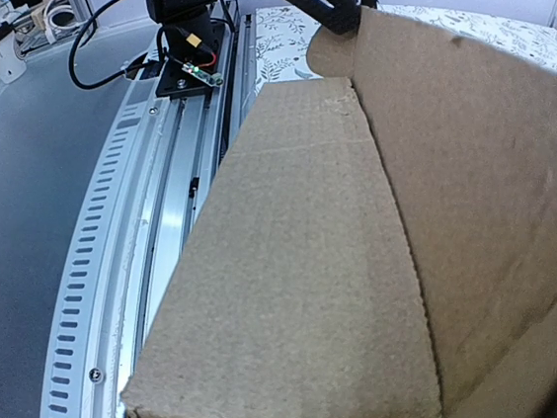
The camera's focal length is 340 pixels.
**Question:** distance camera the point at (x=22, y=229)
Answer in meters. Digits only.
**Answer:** 0.274

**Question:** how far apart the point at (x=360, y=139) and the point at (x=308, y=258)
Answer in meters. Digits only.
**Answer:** 0.062

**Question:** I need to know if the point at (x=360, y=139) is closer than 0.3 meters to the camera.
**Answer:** yes

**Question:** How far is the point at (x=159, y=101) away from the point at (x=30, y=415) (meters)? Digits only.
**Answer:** 0.342

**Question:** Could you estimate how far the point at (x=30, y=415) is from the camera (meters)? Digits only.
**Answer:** 0.173

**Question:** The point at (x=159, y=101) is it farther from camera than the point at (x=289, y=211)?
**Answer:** yes

